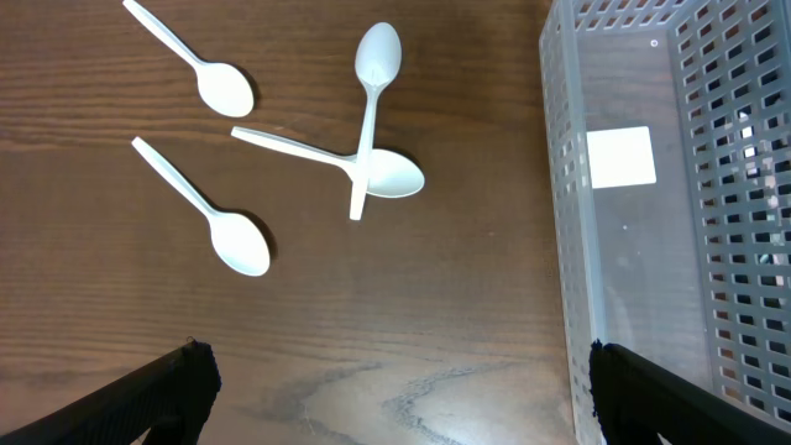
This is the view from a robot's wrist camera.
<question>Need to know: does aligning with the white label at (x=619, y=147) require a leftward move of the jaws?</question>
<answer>No</answer>
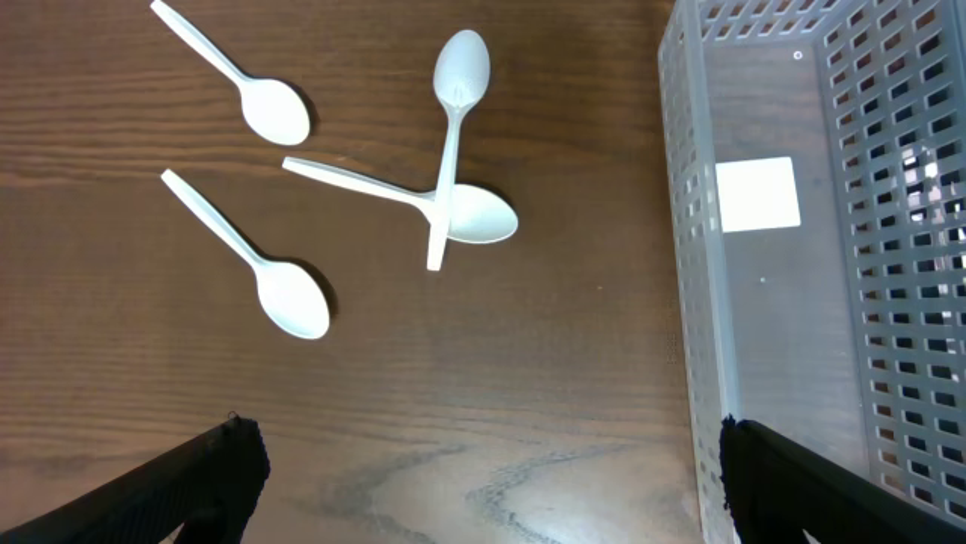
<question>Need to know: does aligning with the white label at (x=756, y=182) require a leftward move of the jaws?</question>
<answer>No</answer>
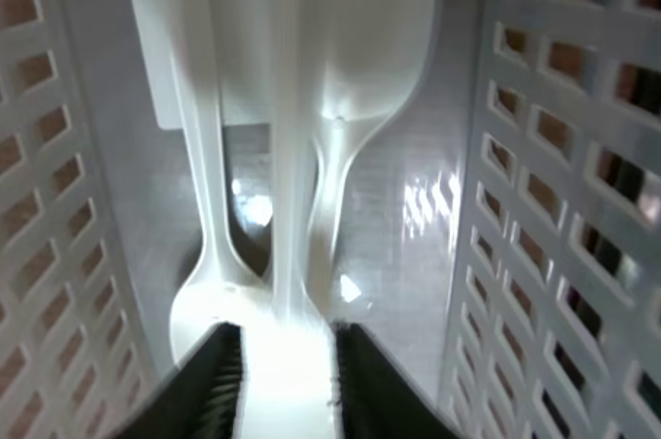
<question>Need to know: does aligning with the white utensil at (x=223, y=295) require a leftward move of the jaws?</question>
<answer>Yes</answer>
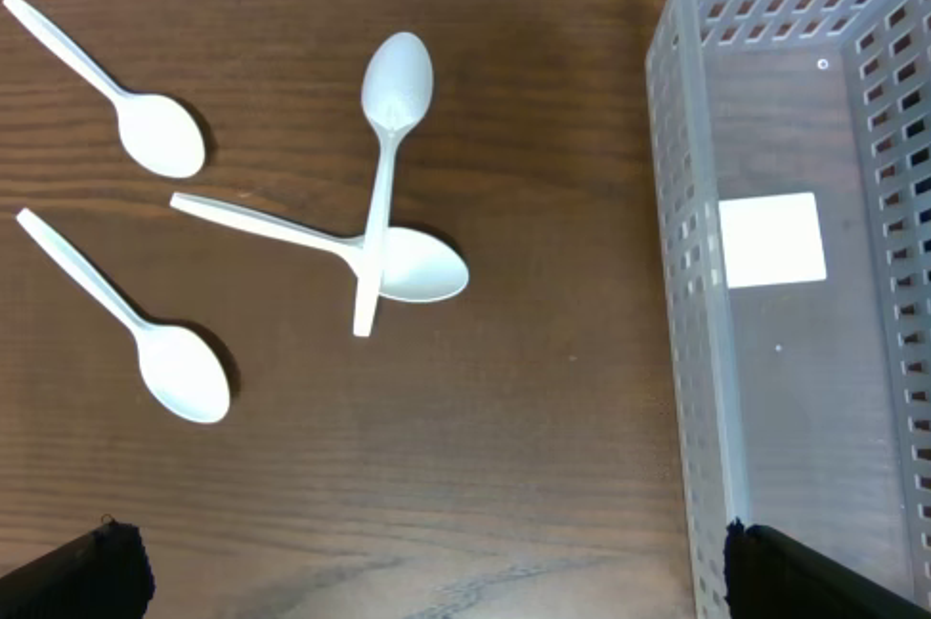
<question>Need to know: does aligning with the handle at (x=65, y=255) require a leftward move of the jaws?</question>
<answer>Yes</answer>
